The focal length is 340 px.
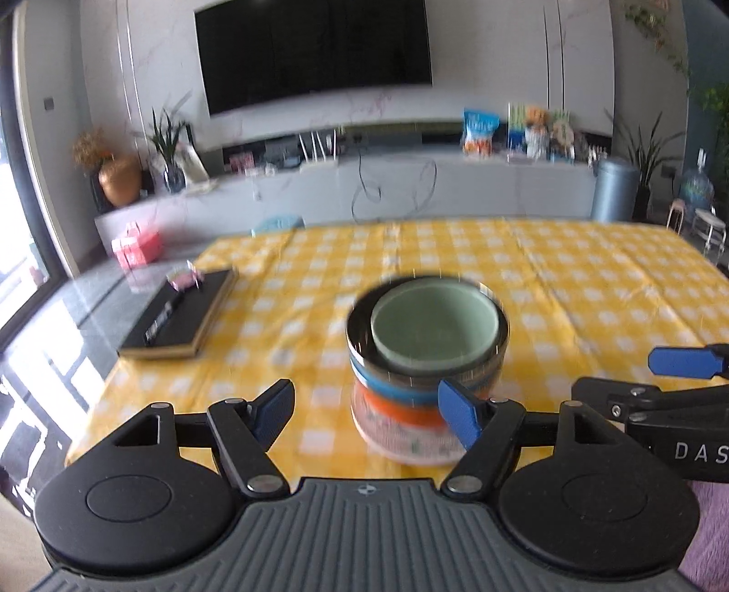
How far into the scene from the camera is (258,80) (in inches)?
55.92

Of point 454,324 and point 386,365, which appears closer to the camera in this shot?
point 386,365

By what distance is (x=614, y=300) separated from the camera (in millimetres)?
408

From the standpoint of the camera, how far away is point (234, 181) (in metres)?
1.645

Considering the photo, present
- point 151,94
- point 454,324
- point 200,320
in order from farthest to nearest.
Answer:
point 151,94 → point 200,320 → point 454,324

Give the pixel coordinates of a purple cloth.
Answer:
(711,524)

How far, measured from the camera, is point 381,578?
38 mm

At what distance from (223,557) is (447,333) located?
0.256 m

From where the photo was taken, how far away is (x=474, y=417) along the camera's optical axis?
98mm

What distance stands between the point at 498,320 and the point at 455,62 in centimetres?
174.9

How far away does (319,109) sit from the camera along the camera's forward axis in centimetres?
159.7

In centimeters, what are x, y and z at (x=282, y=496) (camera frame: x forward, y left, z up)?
(5.8, 1.6, -3.8)

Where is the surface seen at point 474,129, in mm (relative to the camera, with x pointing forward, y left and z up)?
(1571, -582, 932)

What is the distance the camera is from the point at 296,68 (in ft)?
4.542

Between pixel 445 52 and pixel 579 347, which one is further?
pixel 445 52

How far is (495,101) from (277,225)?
4.317ft

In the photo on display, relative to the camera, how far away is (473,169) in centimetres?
150.7

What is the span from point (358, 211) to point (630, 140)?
175.8 cm
